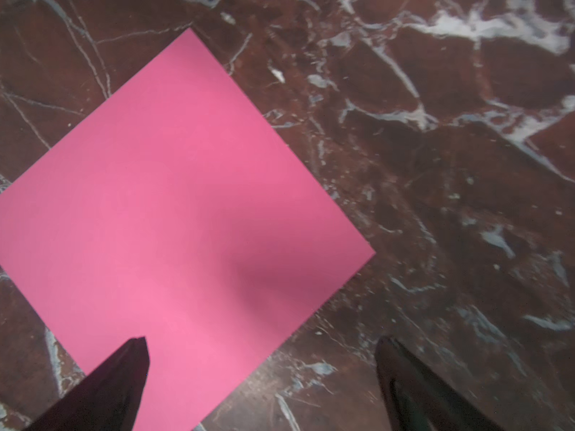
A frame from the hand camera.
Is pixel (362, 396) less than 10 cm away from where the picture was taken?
nope

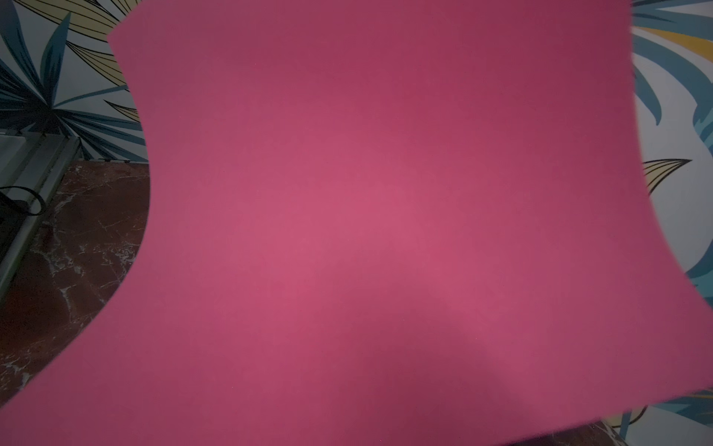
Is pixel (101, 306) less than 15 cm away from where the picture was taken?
nope

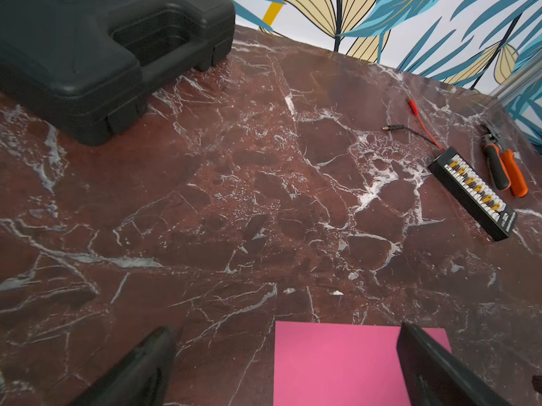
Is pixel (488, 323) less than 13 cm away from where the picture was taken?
nope

